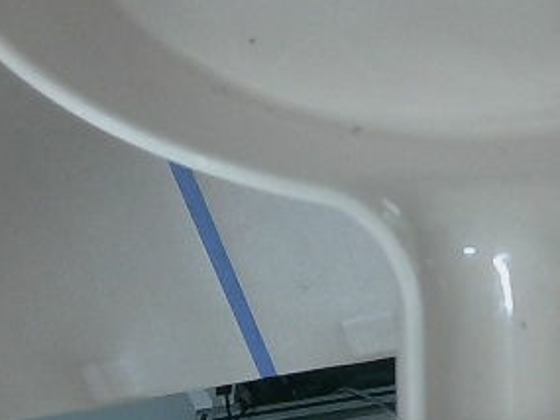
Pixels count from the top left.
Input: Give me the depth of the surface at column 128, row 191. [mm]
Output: 477 mm
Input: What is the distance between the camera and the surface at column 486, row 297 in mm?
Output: 146 mm
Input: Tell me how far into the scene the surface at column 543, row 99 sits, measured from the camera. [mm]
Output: 200 mm
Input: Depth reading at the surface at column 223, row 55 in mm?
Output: 211 mm
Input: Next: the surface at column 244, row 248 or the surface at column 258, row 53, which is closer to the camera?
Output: the surface at column 258, row 53
